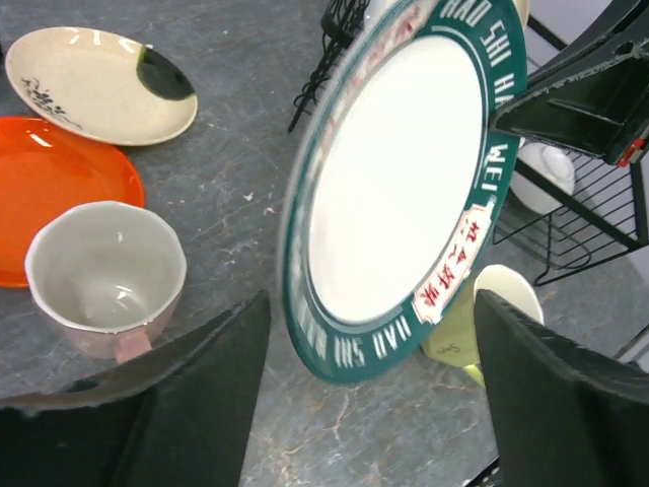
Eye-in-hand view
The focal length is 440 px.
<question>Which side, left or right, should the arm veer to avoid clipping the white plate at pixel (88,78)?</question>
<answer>right</answer>
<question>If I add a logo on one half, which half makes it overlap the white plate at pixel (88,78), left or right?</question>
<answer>left</answer>
